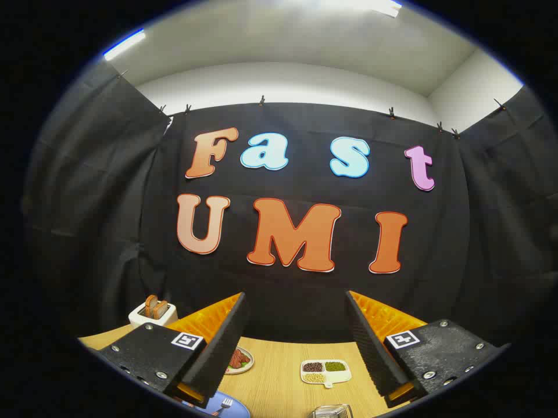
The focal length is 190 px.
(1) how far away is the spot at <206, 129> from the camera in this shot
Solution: 89.7 centimeters
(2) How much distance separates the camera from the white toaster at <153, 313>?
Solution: 39.6 centimeters
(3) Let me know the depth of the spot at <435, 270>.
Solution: 60.5 centimeters
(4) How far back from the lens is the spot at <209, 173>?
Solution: 83.8 centimeters
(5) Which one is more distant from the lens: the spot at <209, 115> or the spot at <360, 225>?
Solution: the spot at <209, 115>
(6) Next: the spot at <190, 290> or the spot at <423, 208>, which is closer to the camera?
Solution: the spot at <423, 208>
